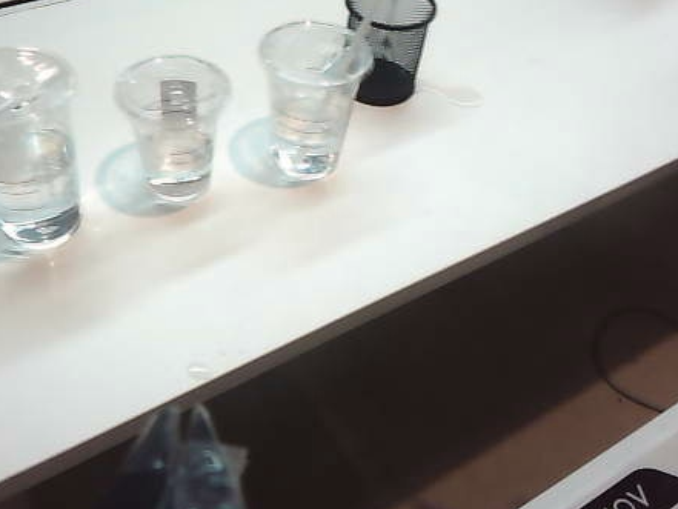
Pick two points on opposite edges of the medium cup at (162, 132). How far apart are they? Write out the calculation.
Real span ≈ 12.1 cm
Edges: (150, 188), (180, 55)
Apparent span = √((180 − 150)² + (188 − 55)²) = 136 px
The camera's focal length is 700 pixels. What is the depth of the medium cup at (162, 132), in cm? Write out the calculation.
Distance from the camera = focal length × real span ÷ apparent span = 700 × 12.1 ÷ 136 = 62.3 cm
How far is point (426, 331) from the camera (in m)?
1.31
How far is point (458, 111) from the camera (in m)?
0.74
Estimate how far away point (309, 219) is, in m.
0.62
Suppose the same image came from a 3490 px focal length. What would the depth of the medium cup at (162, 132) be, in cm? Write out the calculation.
Distance from the camera = focal length × real span ÷ apparent span = 3490 × 12.1 ÷ 136 = 310.5 cm
